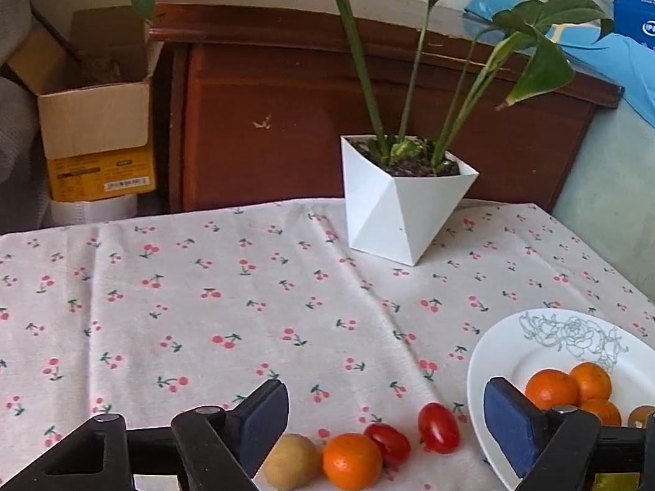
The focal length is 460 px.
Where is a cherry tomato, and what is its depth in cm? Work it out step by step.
Pixel: (437, 423)
Opposite edges: (420, 434), (457, 422)
Span in the image = sqrt((457 - 420)^2 + (434 - 422)^2) = 39 px
Actual span: about 2.1 cm
Distance = focal length * actual span / span in the image = 460 * 2.1 / 39 = 24.8 cm
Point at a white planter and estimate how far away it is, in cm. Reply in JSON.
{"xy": [392, 216], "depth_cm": 34.7}
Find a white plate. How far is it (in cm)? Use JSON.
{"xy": [530, 342], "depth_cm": 31.9}
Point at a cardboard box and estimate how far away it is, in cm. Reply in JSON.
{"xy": [96, 129], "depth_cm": 38.5}
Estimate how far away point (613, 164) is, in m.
0.50
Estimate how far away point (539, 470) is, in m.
0.07
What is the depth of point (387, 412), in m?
0.26
